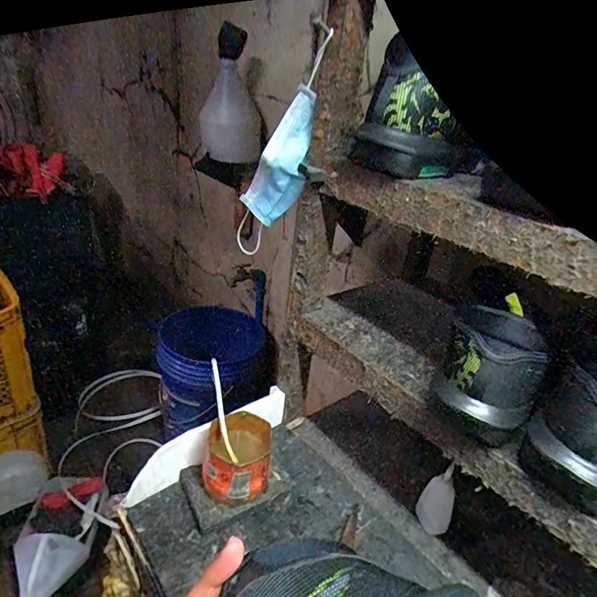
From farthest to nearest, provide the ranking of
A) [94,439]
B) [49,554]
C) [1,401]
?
[94,439]
[1,401]
[49,554]

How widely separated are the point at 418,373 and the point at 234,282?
776 mm

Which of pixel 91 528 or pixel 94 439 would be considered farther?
pixel 94 439

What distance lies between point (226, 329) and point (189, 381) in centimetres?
17.9

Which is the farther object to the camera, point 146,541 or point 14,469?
point 14,469

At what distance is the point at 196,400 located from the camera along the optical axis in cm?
121.2

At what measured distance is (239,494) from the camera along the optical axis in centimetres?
47.6

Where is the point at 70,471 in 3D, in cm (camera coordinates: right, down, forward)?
(-61.3, 46.5, 110.9)

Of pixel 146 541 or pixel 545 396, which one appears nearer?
pixel 545 396

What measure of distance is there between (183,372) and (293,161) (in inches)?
31.84

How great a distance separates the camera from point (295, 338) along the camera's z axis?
0.565 meters

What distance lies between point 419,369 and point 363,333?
0.084 metres

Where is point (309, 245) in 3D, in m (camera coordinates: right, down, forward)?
(0.014, -0.064, 0.502)

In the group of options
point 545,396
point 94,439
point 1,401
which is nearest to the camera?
point 545,396

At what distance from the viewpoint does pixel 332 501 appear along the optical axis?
528mm

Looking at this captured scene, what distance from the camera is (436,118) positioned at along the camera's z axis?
0.371 metres

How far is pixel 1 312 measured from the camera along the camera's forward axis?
35.71 inches

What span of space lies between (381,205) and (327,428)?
0.393 metres

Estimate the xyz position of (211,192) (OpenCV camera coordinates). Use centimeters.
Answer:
(-26.0, -31.6, 123.8)

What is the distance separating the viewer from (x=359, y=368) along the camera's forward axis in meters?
0.478

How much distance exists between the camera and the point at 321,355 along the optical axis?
522mm

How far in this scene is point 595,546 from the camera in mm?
324

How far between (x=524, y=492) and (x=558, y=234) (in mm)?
224
